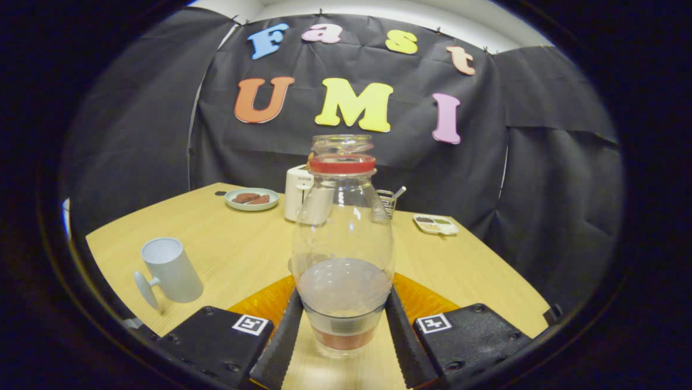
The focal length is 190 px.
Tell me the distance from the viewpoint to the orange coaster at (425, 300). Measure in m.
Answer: I'd estimate 0.093 m.
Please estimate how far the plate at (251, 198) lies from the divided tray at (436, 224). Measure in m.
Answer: Just about 0.660 m.
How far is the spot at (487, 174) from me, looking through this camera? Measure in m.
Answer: 0.824 m.
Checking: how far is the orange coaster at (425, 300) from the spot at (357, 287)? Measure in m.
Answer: 0.045 m
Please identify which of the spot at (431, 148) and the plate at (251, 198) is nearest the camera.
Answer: The plate at (251, 198), I think.
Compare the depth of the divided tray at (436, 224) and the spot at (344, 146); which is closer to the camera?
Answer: The spot at (344, 146) is in front.
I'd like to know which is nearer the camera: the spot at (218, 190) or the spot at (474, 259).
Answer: It's the spot at (474, 259).
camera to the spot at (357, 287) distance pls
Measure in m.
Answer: 0.091 m from the camera.
